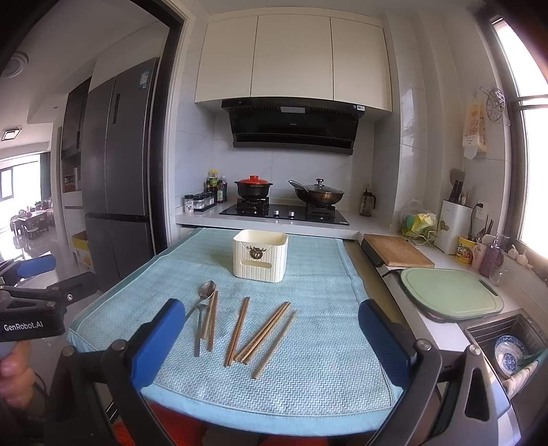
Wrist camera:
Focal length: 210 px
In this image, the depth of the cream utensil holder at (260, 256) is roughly 62.0 cm.
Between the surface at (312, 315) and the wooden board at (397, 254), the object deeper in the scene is the wooden board at (397, 254).
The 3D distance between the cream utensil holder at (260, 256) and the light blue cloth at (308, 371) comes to 36.1 cm.
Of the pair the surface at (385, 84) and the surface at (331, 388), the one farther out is the surface at (385, 84).
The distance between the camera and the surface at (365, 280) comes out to 67.2 cm.
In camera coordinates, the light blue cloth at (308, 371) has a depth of 33.3 cm.
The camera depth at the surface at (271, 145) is 142.0 cm.
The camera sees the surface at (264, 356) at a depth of 36.7 cm.
